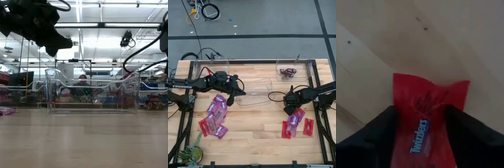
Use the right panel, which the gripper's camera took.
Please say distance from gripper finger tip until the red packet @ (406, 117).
1.3 cm.
